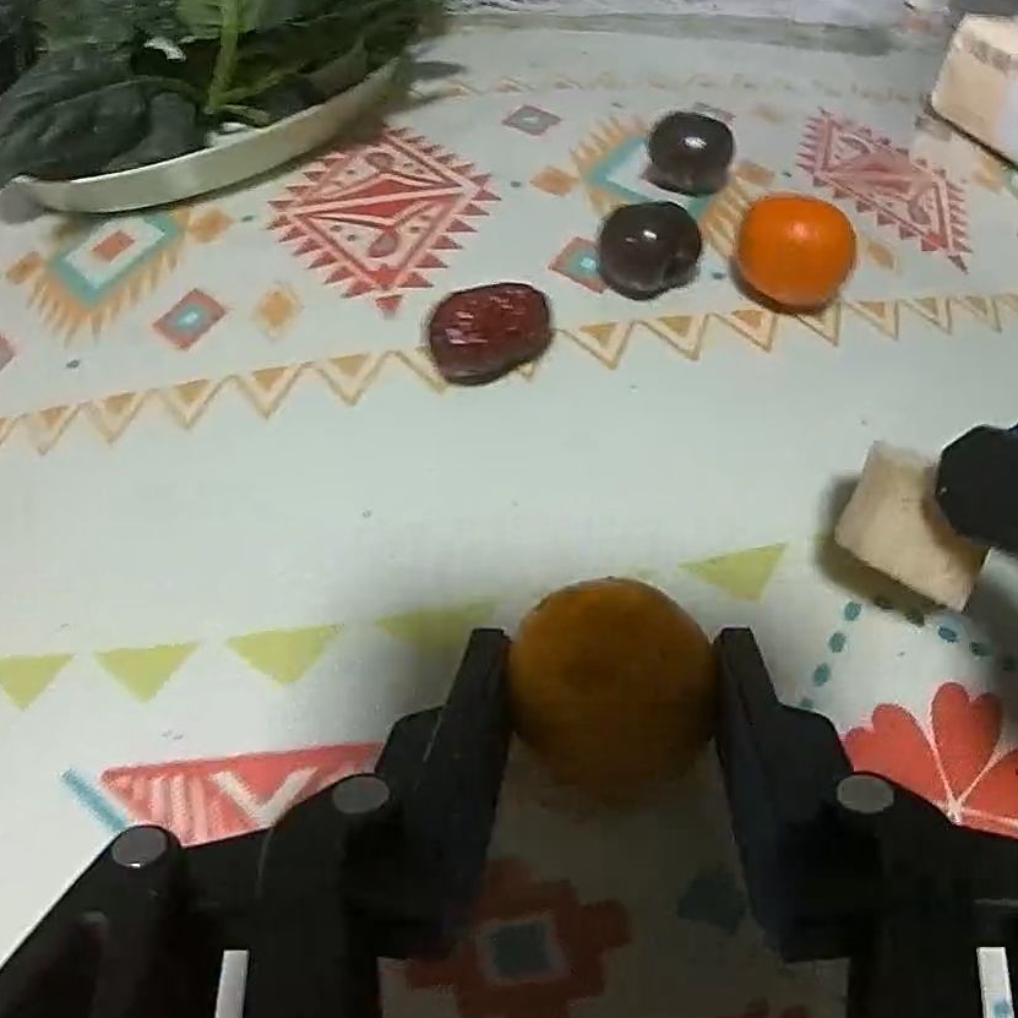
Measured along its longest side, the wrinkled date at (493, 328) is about 3 centimeters.
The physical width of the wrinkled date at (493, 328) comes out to 2 centimeters.
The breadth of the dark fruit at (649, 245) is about 3 centimeters.
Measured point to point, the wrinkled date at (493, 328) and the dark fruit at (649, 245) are 5 centimeters apart.
